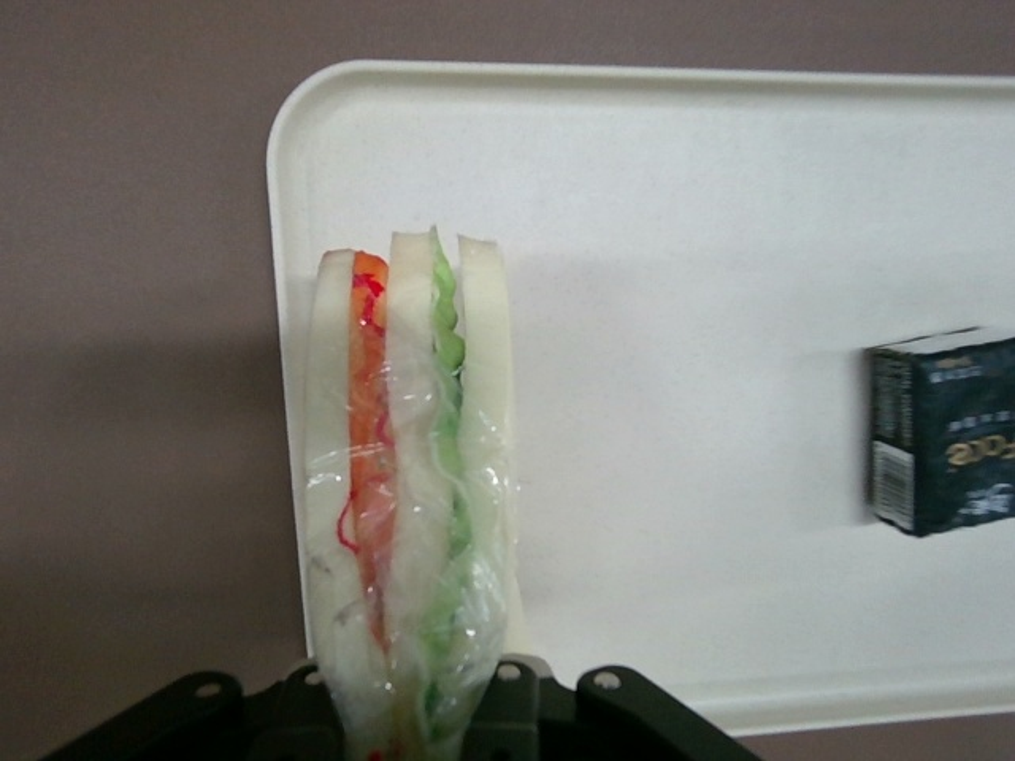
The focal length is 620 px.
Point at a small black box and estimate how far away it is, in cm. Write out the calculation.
Pixel: (942, 389)
Edge pixels: (942, 335), (942, 531)
Apparent size = 531 − 335 = 196 px
True size ≈ 7.5 cm
Distance from the camera = focal length × true size ÷ apparent size = 620 × 7.5 ÷ 196 = 23.7 cm
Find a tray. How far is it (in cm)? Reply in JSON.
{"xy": [714, 233], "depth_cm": 23.0}
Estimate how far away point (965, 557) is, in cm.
27.1
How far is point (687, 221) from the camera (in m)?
0.228
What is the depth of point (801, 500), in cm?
25.7
